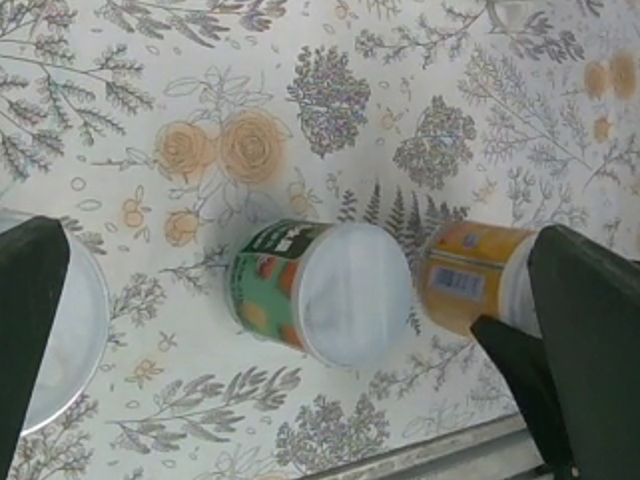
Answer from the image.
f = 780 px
Query: Give me the width of the green-labelled can, please. Answer in cm. Round it. Number only.
Result: 6
Query: How long is the green-labelled can, measured along its longest visible side? Answer in cm. Round it. Number only.
Result: 9
